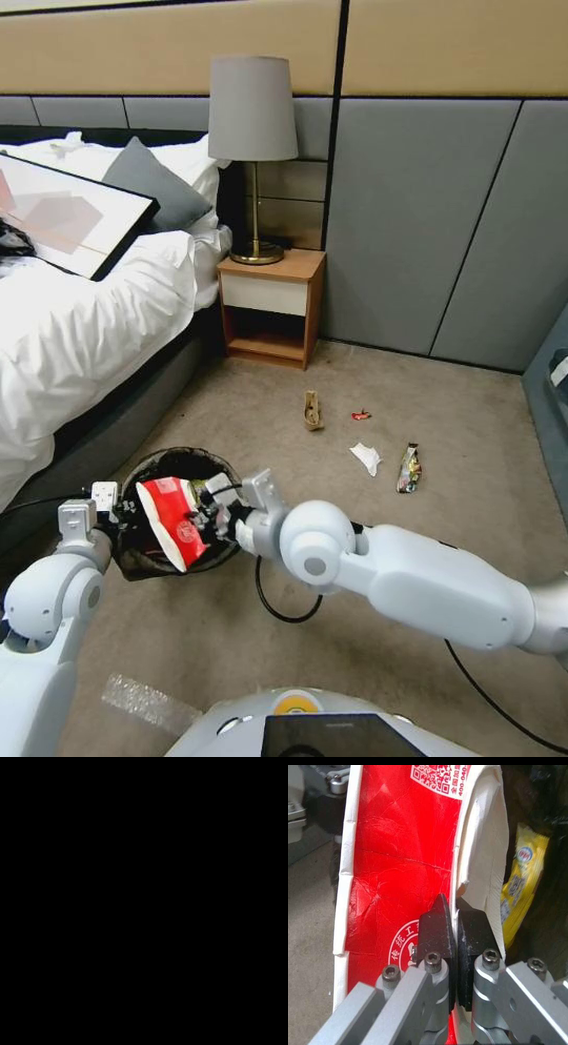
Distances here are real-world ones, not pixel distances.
The spot at pixel (394,914) and the spot at pixel (379,844) sit about 3 cm from each other.
The spot at pixel (401,826) and the spot at pixel (402,882) sit about 3 cm from each other.
The spot at pixel (395,851) and the spot at pixel (394,888) sit about 2 cm from each other.
The spot at pixel (382,869) and the carton near (395,856) sit about 1 cm from each other.
The carton near (395,856) is at a depth of 13 cm.
In this image, the depth of the spot at pixel (401,826) is roughly 13 cm.
